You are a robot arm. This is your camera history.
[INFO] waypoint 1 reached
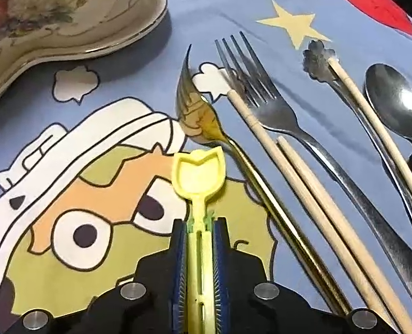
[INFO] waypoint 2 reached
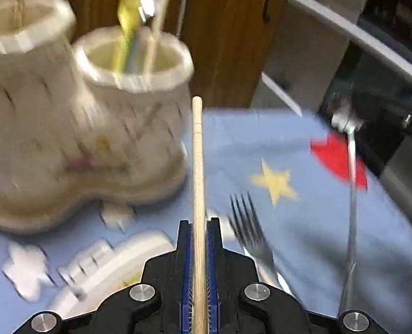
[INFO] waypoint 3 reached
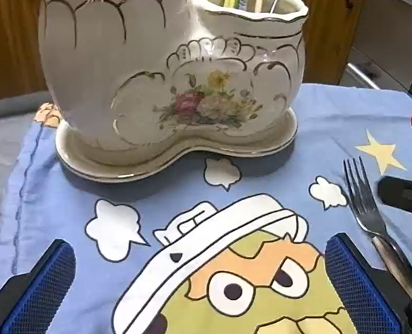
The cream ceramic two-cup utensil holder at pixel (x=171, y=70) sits sixteen centimetres from the camera.
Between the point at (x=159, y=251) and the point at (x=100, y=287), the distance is four centimetres.
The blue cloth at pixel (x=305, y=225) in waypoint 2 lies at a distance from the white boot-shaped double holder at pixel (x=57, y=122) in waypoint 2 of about twenty-three centimetres.
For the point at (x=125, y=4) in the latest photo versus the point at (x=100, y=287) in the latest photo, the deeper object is the point at (x=100, y=287) in the latest photo.
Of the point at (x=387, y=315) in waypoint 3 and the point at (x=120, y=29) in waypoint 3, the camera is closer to the point at (x=387, y=315) in waypoint 3.
